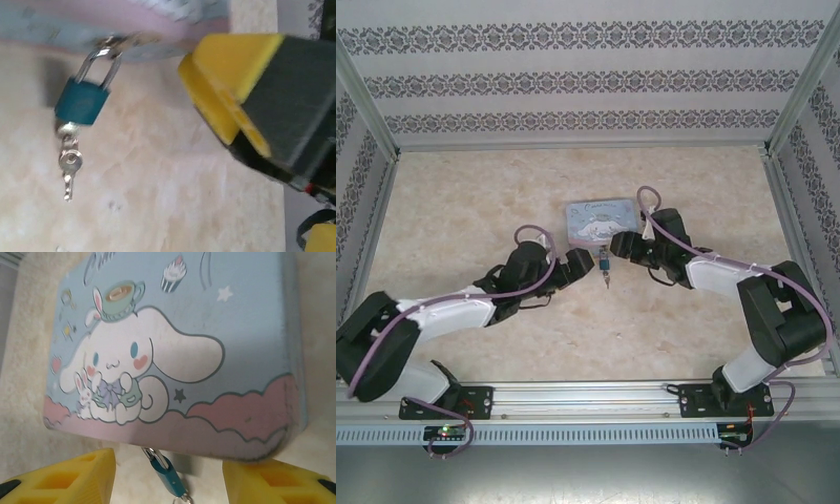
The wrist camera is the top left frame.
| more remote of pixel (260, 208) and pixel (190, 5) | pixel (260, 208) |
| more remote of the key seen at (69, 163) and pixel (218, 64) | the key seen at (69, 163) |
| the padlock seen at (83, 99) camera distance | 18.7 centimeters |
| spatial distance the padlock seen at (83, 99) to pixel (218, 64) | 7.5 centimeters |
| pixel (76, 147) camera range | 21.4 centimeters |
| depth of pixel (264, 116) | 15.3 centimeters |
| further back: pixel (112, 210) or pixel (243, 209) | pixel (243, 209) |
